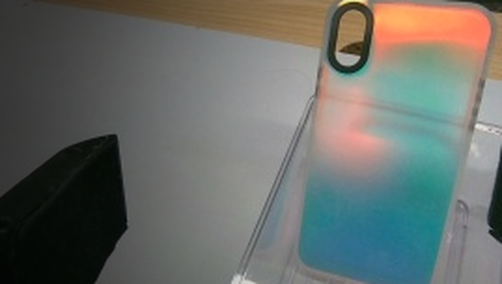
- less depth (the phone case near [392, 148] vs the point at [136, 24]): the phone case near [392, 148]
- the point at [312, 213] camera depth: 210 millimeters
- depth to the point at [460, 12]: 164 millimeters
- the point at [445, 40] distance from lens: 169 millimeters
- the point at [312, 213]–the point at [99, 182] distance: 145 millimeters
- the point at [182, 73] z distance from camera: 335 millimeters
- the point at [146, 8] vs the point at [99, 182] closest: the point at [99, 182]
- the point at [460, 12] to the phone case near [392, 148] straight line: 66 millimeters
